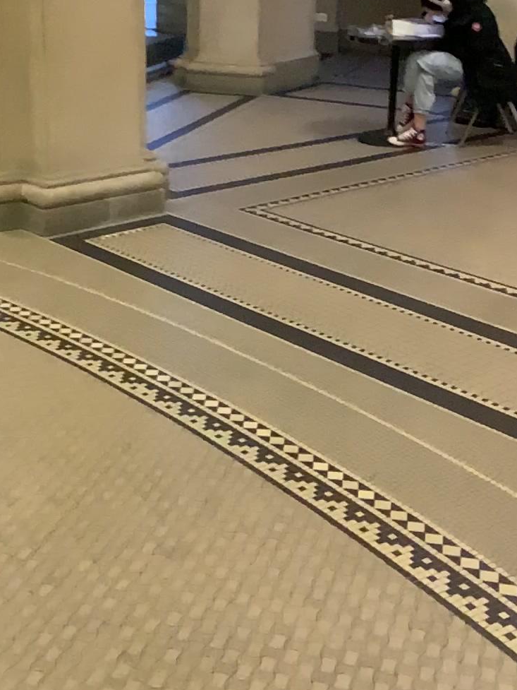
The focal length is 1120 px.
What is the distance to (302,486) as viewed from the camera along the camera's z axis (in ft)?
10.1

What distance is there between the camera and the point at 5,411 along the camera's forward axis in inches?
136

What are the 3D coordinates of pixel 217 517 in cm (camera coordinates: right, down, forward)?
(-10, 44, 293)

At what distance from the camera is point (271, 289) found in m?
4.55

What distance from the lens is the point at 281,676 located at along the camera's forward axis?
238 cm

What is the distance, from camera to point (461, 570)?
274 cm

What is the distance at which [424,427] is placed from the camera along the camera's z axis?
3444 millimetres

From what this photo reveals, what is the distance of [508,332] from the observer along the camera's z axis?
4169 mm

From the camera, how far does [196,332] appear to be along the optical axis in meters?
4.11

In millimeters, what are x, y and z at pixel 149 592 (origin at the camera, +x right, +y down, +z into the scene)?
(-249, 555, 2624)

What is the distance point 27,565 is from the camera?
8.85 ft
